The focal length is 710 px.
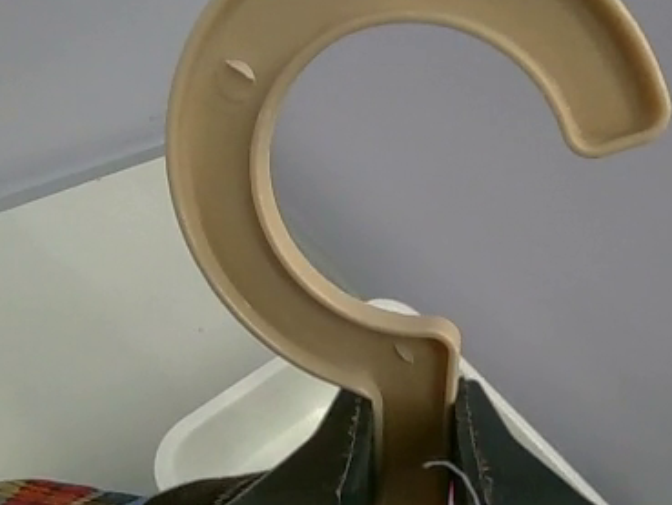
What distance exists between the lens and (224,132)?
0.381 ft

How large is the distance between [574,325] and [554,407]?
0.116m

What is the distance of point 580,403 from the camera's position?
768 mm

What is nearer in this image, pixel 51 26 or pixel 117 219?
pixel 51 26

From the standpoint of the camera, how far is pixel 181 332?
731mm

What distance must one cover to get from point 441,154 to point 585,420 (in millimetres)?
341

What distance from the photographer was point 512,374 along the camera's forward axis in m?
0.814

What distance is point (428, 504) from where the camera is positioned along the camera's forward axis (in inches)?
5.02

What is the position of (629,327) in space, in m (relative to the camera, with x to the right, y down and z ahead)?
(0.301, 0.076, 0.696)

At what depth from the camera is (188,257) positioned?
799 mm

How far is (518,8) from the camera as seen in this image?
101 mm

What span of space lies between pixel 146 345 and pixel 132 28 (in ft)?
1.013

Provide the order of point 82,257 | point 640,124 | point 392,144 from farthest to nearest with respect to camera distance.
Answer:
point 392,144, point 82,257, point 640,124

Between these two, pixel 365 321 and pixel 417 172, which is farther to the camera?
pixel 417 172

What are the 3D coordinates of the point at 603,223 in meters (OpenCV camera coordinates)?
(0.262, -0.029, 0.673)

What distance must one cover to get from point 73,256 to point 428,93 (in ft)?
1.297

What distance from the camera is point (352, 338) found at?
12.3 cm

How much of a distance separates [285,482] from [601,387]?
728 millimetres

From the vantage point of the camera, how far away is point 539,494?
8.1cm

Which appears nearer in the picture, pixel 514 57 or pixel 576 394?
pixel 514 57

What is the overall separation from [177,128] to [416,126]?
677mm

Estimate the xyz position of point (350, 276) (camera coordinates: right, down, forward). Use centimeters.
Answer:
(2.0, 3.1, 91.3)

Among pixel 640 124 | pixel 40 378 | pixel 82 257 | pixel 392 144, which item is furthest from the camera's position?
pixel 392 144
